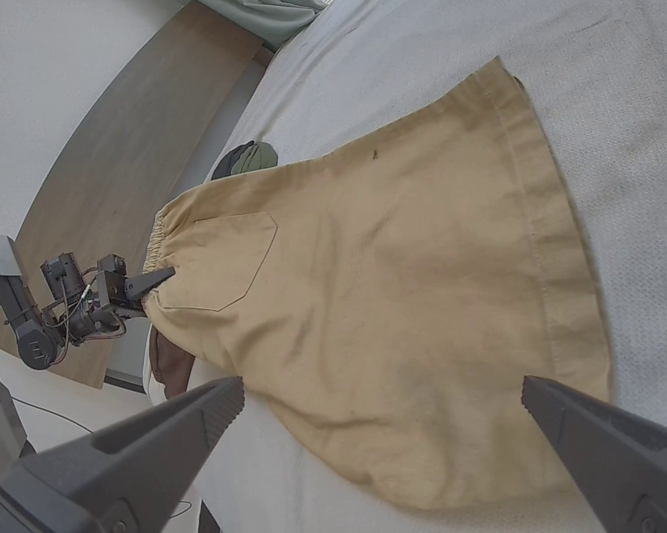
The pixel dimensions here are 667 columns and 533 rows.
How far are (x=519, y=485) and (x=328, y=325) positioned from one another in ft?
0.500

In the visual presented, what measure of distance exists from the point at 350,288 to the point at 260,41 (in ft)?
4.739

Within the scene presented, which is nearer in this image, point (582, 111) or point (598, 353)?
point (598, 353)

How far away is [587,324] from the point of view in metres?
0.098

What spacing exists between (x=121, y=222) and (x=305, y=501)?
94.9 centimetres

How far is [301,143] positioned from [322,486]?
1.372 feet

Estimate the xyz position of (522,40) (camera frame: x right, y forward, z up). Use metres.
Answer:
(0.142, 0.162, 0.173)

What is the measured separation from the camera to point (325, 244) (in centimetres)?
25.1

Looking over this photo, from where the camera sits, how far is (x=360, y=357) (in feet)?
0.618

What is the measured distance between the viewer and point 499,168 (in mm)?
154

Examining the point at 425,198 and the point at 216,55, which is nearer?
the point at 425,198

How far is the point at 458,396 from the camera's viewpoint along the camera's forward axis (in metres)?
0.136

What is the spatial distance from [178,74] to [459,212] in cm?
123.3

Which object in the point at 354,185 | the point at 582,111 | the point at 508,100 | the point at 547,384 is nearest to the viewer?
the point at 547,384

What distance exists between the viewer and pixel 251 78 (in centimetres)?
113.7

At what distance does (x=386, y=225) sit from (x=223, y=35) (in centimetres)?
137.3

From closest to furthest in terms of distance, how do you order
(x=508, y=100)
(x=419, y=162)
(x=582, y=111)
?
(x=582, y=111) < (x=508, y=100) < (x=419, y=162)

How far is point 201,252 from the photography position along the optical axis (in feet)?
1.144

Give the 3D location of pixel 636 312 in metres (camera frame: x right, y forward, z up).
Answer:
(0.118, 0.083, -0.022)

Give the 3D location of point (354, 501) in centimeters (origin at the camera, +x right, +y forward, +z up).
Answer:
(0.8, 16.2, -14.5)

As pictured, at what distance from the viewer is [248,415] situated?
286mm

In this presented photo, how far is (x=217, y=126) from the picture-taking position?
1046 mm

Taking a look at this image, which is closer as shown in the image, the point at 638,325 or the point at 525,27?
the point at 638,325
